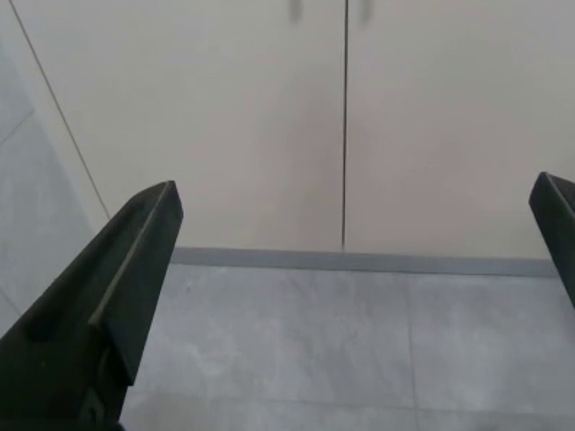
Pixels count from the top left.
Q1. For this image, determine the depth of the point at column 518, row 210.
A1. Approximately 0.76 m

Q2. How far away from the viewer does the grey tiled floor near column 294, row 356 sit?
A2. Approximately 0.88 m

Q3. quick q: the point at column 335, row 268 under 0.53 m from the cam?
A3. No

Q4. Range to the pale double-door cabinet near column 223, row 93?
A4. Approximately 0.67 m

